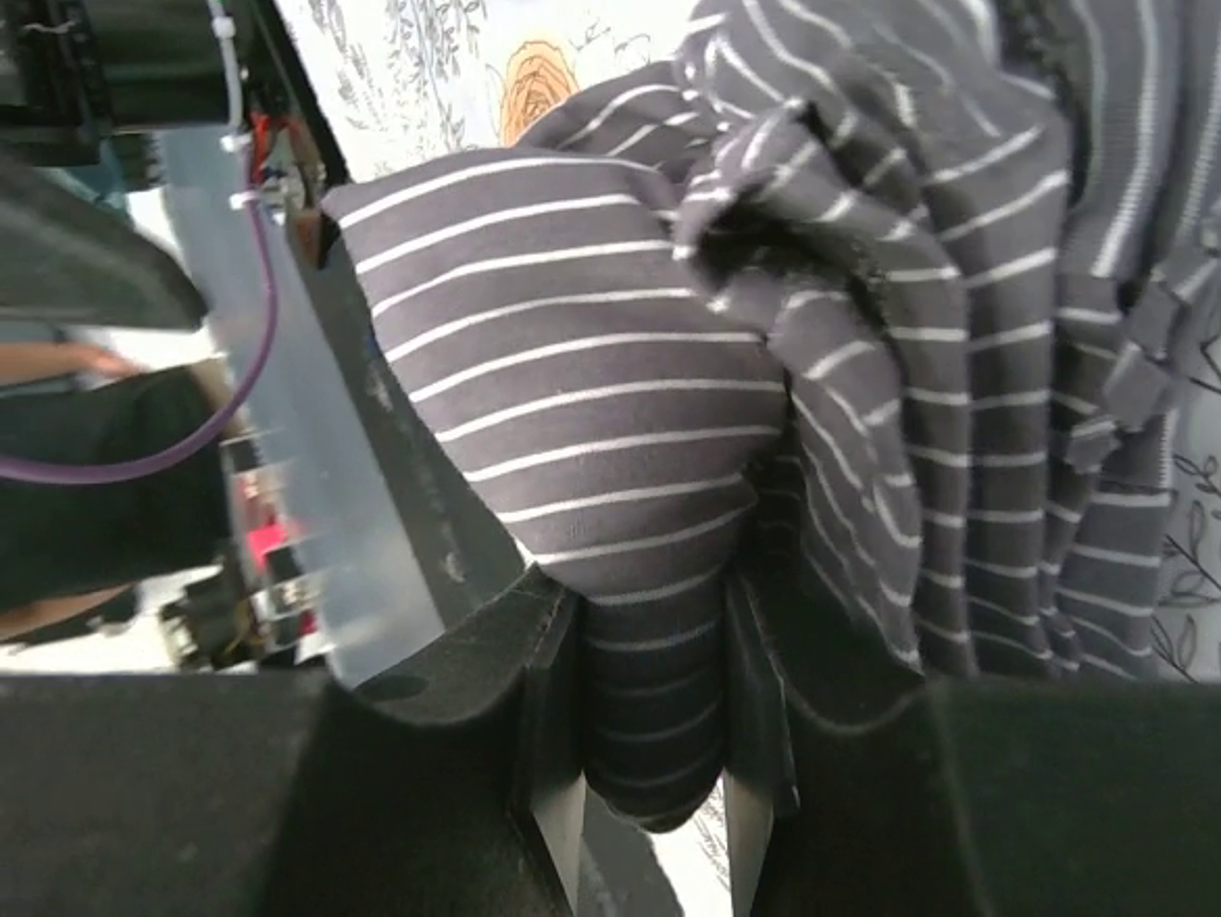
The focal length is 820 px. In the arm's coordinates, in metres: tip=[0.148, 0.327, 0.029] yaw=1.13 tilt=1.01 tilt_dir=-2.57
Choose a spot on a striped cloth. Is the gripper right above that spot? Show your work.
Striped cloth: at (928, 176)
Spot straight below the gripper: (728, 505)
Gap right in the image: about 0.048 m
Gap up in the image: about 0.067 m
Image right, in the arm's axes = (cos(yaw), sin(yaw)) = (cos(1.13), sin(1.13)) = (0.427, 0.904)
Image up, in the arm's axes = (-sin(yaw), cos(yaw)) = (-0.904, 0.427)
Move = gap right * image right + gap up * image up = 0.048 * (0.427, 0.904) + 0.067 * (-0.904, 0.427) = (-0.040, 0.072) m
Goal = tip + move = (0.148, 0.327) + (-0.040, 0.072) = (0.108, 0.399) m
Length of the move = sqrt((-0.040)^2 + 0.072^2) = 0.082 m
Lined up (within 0.02 m)? 0.082 >= 0.02, so no
